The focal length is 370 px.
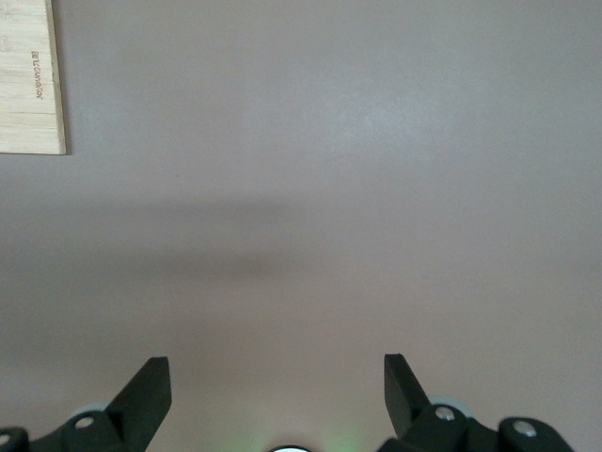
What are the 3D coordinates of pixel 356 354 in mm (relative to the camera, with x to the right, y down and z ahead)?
(98, 231, 663)

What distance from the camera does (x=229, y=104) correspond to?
581mm

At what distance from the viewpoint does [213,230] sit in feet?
2.046

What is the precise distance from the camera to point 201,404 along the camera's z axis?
692 millimetres

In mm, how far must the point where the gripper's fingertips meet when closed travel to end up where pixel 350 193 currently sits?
464

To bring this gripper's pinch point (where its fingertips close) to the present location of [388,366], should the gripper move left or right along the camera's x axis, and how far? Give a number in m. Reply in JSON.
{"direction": "right", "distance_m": 0.044}

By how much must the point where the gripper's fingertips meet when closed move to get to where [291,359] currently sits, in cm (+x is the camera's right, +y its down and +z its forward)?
(-1.2, 18.2, 50.4)

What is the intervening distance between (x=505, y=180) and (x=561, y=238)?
0.143 m

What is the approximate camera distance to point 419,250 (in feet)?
2.038

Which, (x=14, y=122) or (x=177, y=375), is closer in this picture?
(x=14, y=122)

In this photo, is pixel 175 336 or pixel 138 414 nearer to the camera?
pixel 138 414

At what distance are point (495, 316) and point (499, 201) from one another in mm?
205

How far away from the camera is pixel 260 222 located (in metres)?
0.619

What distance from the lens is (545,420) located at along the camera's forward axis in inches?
26.76

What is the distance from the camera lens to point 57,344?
0.675m

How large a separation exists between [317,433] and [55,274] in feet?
1.869

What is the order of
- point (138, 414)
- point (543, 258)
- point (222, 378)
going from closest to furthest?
point (138, 414) < point (543, 258) < point (222, 378)

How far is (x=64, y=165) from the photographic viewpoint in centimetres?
60.7

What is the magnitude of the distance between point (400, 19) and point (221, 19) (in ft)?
0.897

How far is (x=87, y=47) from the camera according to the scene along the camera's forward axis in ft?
1.865

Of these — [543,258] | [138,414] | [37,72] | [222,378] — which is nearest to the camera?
[138,414]

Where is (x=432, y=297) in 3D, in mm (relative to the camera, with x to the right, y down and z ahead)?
(226, 122, 637)

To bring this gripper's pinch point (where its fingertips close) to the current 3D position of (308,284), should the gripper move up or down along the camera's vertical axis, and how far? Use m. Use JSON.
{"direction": "down", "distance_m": 0.040}

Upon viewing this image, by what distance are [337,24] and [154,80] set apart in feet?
0.983

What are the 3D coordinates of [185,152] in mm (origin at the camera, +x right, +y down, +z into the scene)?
(-194, -124, 598)

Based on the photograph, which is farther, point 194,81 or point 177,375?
point 177,375

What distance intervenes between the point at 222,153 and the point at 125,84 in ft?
0.614
